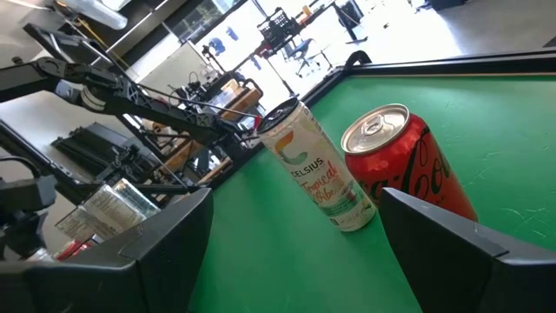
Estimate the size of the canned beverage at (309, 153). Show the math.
True size ~ 16.6 cm
Edge pixels: (272, 110), (367, 221)
Size in pixels = sqrt((367 - 272)**2 + (221 - 110)**2) = 146 px
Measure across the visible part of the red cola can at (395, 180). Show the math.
True size ~ 5.9 cm
Edge pixels: (369, 196), (443, 154)
Size in pixels = sqrt((443 - 369)**2 + (196 - 154)**2) = 85 px
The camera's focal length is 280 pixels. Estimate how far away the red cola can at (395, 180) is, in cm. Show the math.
Depth = focal length * true size / size in pixels = 280 * 5.9 / 85 = 19.4 cm
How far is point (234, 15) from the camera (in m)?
3.543
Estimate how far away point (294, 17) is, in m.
3.578
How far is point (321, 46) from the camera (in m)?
3.697
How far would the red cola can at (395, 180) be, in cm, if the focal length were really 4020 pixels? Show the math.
Depth = focal length * true size / size in pixels = 4020 * 5.9 / 85 = 279.0 cm
